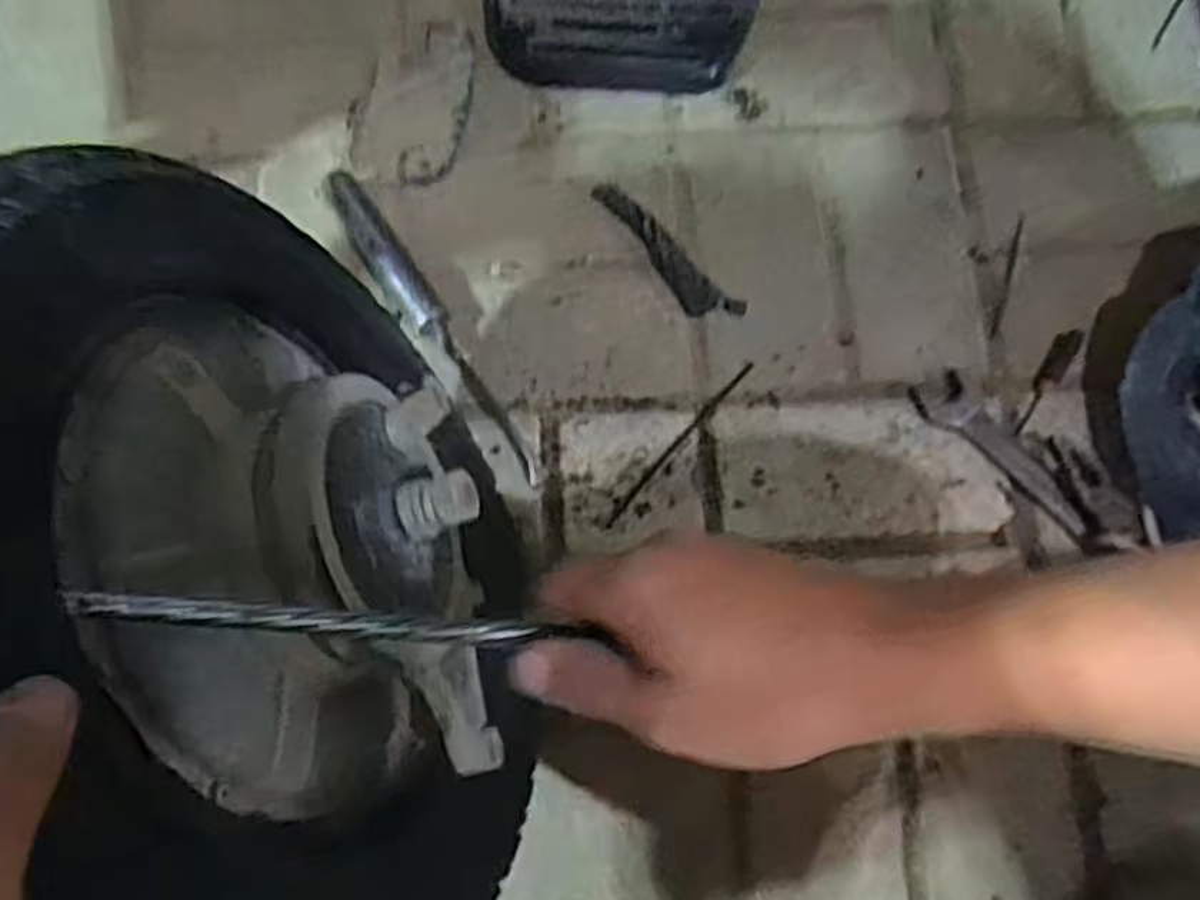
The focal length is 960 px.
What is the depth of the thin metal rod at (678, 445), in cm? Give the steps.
Edge pixels: (751, 361), (605, 525)
Physical size: about 14.1 cm
Size in pixels = sqrt((751 - 605)^2 + (525 - 361)^2) = 220 px
Depth = focal length * physical size / size in pixels = 960 * 14.1 / 220 = 61.5 cm
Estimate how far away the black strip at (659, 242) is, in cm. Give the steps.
Edge pixels: (595, 185), (736, 317)
Physical size: about 12.9 cm
Size in pixels = sqrt((736 - 595)^2 + (317 - 185)^2) = 193 px
Depth = focal length * physical size / size in pixels = 960 * 12.9 / 193 = 64.2 cm
